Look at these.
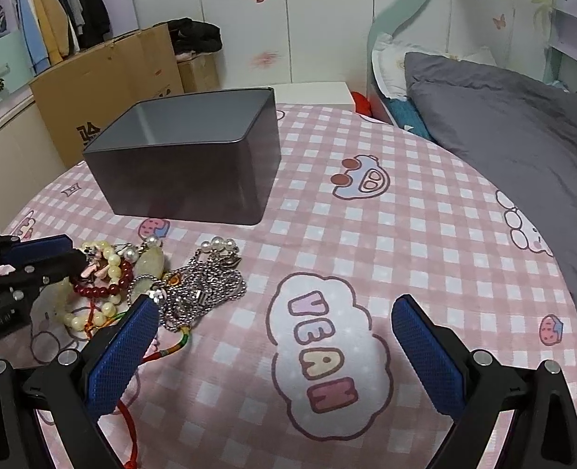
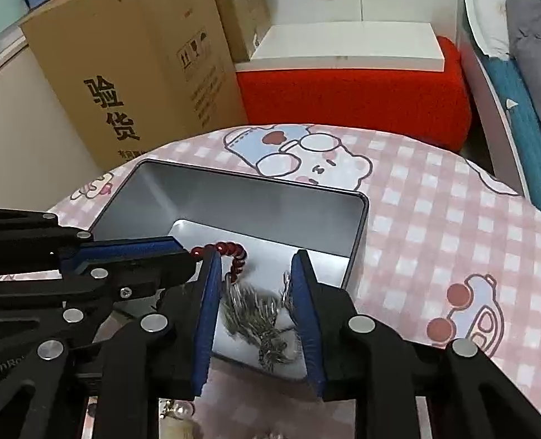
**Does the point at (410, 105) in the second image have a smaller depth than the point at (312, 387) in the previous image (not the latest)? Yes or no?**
No

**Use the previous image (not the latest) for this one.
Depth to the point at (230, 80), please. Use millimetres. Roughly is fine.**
1262 millimetres

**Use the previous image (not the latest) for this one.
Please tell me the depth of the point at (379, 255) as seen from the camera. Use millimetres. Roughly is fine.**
178 millimetres

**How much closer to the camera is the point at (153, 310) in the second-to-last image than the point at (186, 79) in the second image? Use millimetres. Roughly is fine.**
649 millimetres

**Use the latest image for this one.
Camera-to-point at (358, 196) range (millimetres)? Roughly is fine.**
161 millimetres

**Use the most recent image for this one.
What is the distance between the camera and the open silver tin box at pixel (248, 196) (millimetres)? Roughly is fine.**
195 millimetres

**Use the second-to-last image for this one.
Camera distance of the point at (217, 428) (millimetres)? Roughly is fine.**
113 millimetres

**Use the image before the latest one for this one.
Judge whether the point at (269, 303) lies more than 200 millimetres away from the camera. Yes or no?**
No

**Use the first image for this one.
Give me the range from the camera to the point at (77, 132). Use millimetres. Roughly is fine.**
721 millimetres

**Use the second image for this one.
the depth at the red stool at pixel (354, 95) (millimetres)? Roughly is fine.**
989 millimetres

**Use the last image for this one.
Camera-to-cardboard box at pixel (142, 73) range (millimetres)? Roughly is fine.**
695 millimetres

